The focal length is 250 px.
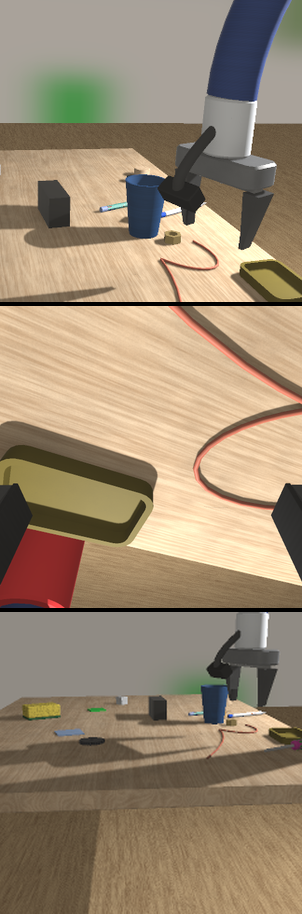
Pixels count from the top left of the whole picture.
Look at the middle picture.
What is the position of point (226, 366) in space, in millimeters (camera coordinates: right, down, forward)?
(41, -49, 134)

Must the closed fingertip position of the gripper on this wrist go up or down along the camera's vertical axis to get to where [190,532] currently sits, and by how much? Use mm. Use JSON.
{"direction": "down", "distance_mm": 53}

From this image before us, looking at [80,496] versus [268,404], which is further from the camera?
[80,496]

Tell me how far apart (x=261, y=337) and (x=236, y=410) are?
0.135 ft

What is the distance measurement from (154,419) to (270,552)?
0.618 feet

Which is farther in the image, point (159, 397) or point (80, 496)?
point (80, 496)

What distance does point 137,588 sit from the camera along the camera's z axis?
5.340ft

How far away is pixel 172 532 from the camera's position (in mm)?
224

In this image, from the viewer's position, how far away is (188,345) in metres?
0.127

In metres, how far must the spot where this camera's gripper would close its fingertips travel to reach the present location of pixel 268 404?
0.103

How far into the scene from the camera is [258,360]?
13.2 centimetres

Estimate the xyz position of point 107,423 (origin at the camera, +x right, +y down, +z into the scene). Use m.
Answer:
(-0.027, -0.021, 0.155)

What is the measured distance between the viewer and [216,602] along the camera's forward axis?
5.800 ft

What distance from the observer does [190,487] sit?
0.190 metres

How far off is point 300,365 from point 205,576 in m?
1.631

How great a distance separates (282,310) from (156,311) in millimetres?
60

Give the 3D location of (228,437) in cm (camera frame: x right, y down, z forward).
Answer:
(5.0, -1.3, 16.2)

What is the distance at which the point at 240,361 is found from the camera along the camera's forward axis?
0.423 feet

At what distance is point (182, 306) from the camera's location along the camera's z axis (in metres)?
0.117

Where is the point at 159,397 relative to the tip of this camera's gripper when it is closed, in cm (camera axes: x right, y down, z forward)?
(0.5, -4.9, 5.7)

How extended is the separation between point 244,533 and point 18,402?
0.679 ft

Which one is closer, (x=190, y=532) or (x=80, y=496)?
(x=80, y=496)

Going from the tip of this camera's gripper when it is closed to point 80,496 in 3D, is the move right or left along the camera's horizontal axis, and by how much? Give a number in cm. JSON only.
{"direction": "left", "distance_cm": 5.4}

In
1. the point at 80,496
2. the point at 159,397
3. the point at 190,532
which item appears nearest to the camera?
the point at 159,397

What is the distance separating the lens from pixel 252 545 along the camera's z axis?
23.8 cm

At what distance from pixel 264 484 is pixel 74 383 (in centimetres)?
15.1

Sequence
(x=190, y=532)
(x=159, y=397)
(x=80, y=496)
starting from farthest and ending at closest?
(x=190, y=532) > (x=80, y=496) > (x=159, y=397)
